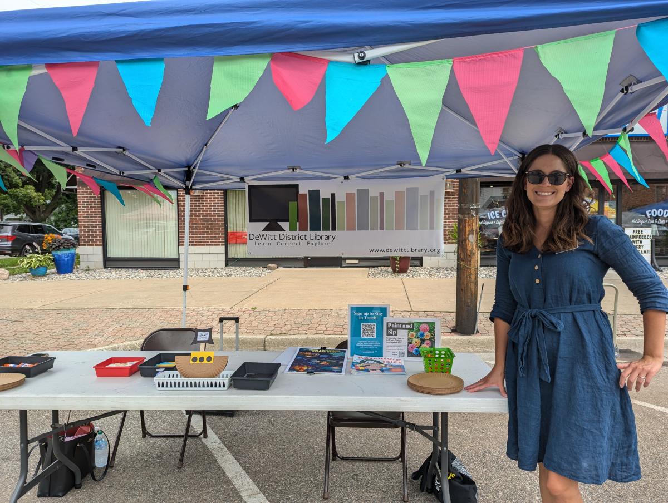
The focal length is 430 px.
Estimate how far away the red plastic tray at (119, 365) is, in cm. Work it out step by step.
Opposite edges: (93, 367), (138, 367)
Physical size ≈ 27.2 cm
Size in the image = 138 - 93 = 45 px
Distance from the camera = focal length · physical size / size in the image = 430 · 27.2 / 45 = 259.9 cm
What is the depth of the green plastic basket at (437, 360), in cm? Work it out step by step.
Opposite edges: (421, 356), (455, 356)
Physical size ≈ 20.3 cm
Size in the image = 455 - 421 = 34 px
Distance from the camera = focal length · physical size / size in the image = 430 · 20.3 / 34 = 256.7 cm
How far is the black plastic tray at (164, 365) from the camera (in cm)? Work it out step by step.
Opposite edges: (139, 370), (189, 354)
Physical size ≈ 33.1 cm
Size in the image = √((189 - 139)² + (370 - 354)²) = 52 px
Distance from the camera = focal length · physical size / size in the image = 430 · 33.1 / 52 = 273.7 cm
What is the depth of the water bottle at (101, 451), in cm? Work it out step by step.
Opposite edges: (101, 429), (101, 468)
Physical size ≈ 26.6 cm
Size in the image = 468 - 429 = 39 px
Distance from the camera = focal length · physical size / size in the image = 430 · 26.6 / 39 = 293.3 cm
